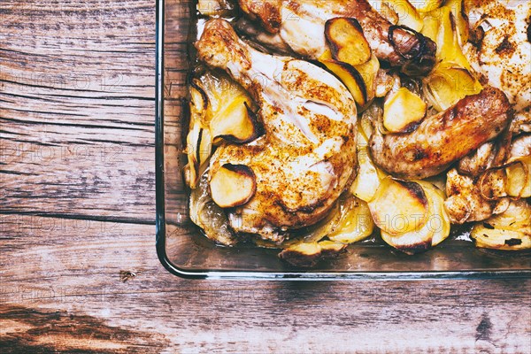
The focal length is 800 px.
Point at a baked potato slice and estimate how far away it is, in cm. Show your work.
Pixel: (347, 41)
Edge pixels: (330, 19), (363, 63)
Size in pixels = √((363 − 330)² + (63 − 19)²) = 55 px
True size ≈ 4.2 cm
Depth = focal length × true size ÷ size in pixels = 800 × 4.2 ÷ 55 = 61.1 cm
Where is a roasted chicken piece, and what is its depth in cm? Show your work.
Pixel: (288, 140)
Edge pixels: (226, 21), (300, 227)
Size in pixels = √((300 − 226)² + (227 − 21)²) = 219 px
True size ≈ 16.6 cm
Depth = focal length × true size ÷ size in pixels = 800 × 16.6 ÷ 219 = 60.6 cm
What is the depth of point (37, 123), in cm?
69.4
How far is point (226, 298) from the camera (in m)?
0.691
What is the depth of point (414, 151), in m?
0.618
